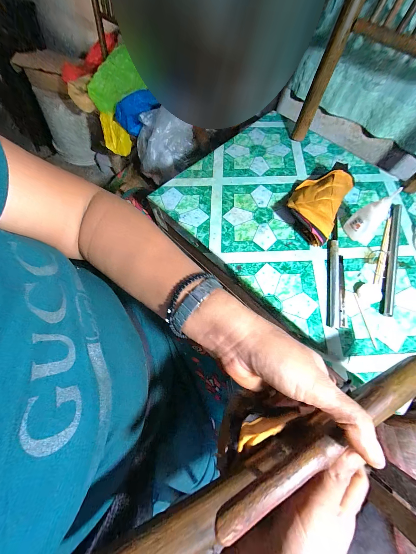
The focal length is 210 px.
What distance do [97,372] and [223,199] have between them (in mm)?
357

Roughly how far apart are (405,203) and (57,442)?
24.79 inches

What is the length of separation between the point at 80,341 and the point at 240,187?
0.385 m

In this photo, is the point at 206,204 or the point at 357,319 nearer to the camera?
the point at 357,319

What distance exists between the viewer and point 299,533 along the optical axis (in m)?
0.142

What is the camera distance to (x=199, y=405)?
32.9 centimetres

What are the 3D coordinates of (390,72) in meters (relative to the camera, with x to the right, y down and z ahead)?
(0.338, -0.379, 0.389)

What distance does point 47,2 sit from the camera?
3.257 ft

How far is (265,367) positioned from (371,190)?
0.458 m

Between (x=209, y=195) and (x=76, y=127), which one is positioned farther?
(x=76, y=127)

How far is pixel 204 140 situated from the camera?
2.213 ft

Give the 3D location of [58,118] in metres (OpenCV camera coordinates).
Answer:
(-0.719, -0.762, 1.009)

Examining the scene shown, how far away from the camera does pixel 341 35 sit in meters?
0.339

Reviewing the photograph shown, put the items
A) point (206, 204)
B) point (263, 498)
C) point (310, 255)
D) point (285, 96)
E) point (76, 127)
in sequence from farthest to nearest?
point (76, 127)
point (285, 96)
point (206, 204)
point (310, 255)
point (263, 498)

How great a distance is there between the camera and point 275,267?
36.5 cm

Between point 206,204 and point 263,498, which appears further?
point 206,204

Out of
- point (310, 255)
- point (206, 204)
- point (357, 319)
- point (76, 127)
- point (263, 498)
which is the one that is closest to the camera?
point (263, 498)

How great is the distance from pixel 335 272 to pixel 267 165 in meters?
0.262

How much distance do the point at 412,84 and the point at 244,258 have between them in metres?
0.450

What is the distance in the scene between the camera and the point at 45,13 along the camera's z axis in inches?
41.29

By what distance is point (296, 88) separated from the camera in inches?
19.85

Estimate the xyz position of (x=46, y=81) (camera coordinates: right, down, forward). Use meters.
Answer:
(-0.700, -0.849, 0.910)

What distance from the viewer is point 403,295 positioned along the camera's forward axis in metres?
0.345
